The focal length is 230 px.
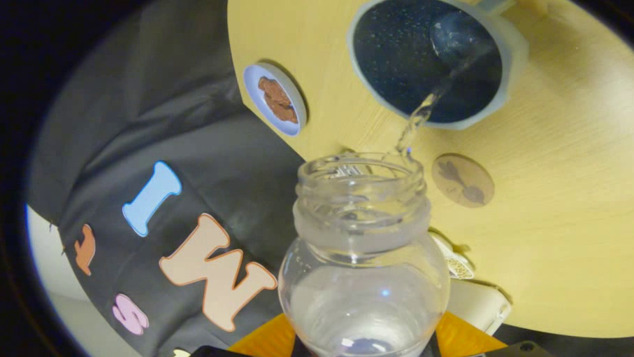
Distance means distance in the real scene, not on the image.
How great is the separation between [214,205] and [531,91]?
78.1cm

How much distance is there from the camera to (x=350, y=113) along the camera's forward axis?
343mm

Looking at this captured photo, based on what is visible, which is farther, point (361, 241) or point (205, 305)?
point (205, 305)

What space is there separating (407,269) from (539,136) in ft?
0.60

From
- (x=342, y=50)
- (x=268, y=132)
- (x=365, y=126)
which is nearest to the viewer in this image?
(x=342, y=50)

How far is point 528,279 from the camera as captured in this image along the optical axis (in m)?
0.23

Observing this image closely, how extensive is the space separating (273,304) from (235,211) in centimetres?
35.4

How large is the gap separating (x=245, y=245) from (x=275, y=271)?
0.13 metres

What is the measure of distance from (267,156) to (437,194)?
565 millimetres

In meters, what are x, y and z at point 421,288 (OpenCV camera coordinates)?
(0.037, 0.046, 0.068)

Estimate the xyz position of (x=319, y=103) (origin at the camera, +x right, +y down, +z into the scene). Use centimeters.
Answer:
(-0.1, -14.9, 38.2)

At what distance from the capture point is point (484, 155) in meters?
0.19

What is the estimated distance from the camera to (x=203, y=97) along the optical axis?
0.78 meters

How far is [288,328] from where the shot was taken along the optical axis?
94mm

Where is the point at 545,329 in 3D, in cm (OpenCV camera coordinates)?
(62.9, 47.1, 24.3)

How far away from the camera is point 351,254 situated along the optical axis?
0.221ft

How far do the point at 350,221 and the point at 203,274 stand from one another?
0.75 metres

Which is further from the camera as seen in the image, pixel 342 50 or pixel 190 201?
pixel 190 201

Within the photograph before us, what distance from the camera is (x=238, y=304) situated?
1.965ft

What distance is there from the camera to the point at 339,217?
0.225 feet

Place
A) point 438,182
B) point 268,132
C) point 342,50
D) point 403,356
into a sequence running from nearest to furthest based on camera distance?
1. point 403,356
2. point 342,50
3. point 438,182
4. point 268,132

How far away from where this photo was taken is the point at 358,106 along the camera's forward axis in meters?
0.32

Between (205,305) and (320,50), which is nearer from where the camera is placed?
(320,50)
